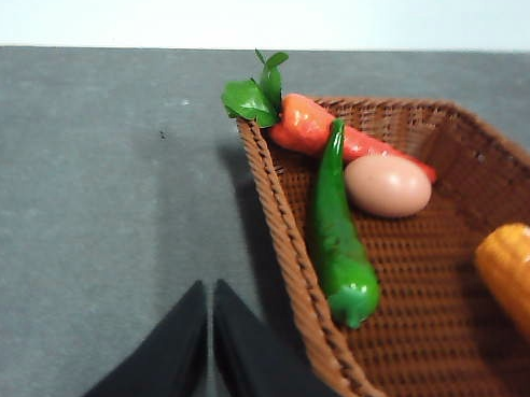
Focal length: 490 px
Could you tell me how far to the left or right the corn is from the fingers? Roughly is fine.
=> right: 15 centimeters
Aligning with the brown wicker basket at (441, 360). Lateral correction? Vertical correction? Roughly is fine.
=> right: 12 centimeters, then down: 11 centimeters
Which is closest to the pincers, the green pepper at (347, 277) or the tan egg?
=> the green pepper
How far must the end effector move forward until its tips are level with the corn? Roughly is fine.
=> 12 centimeters
